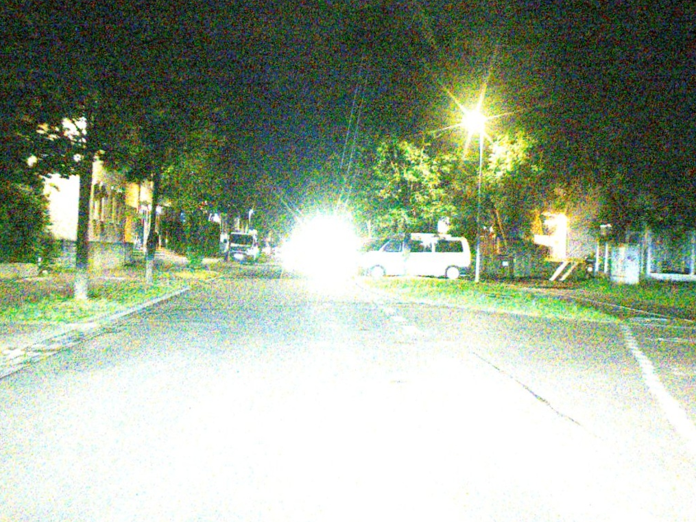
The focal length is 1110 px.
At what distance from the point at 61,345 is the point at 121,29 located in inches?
266

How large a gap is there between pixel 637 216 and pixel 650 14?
1319cm

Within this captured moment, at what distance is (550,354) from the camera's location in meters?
15.9

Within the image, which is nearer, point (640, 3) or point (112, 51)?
point (112, 51)

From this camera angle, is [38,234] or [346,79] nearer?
[38,234]

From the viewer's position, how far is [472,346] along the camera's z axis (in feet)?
55.6

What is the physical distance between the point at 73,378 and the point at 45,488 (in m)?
5.60

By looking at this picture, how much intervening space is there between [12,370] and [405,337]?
7315 mm

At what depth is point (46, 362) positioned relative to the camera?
13.9m

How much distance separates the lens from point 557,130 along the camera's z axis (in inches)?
1669

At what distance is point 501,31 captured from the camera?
43.4m

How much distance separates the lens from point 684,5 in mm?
31847

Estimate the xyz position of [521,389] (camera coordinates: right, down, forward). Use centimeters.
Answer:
(186, 131, 1188)

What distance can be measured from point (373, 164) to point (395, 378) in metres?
34.6

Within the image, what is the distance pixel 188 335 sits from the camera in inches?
714

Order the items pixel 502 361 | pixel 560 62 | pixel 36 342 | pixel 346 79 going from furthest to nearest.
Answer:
pixel 346 79 > pixel 560 62 > pixel 36 342 > pixel 502 361

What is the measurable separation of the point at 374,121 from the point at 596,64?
47.5 feet

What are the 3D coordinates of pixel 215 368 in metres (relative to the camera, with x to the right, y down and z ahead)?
(-1.59, 1.24, 13.37)

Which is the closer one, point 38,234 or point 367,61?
point 38,234

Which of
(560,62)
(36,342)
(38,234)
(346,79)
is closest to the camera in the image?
(36,342)

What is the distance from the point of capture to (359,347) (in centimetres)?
1651

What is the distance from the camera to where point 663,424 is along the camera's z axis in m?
9.64

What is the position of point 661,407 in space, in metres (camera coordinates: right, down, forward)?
(2.99, 1.33, 10.61)
